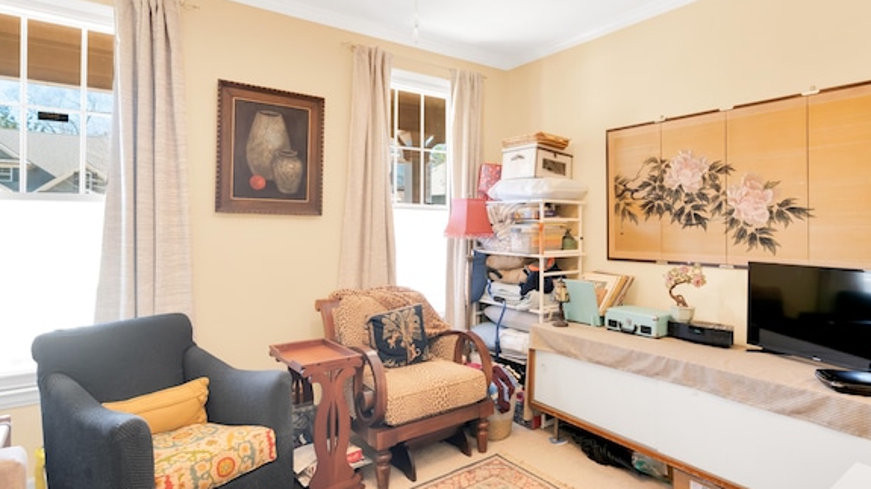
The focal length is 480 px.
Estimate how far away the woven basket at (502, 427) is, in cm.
296.1
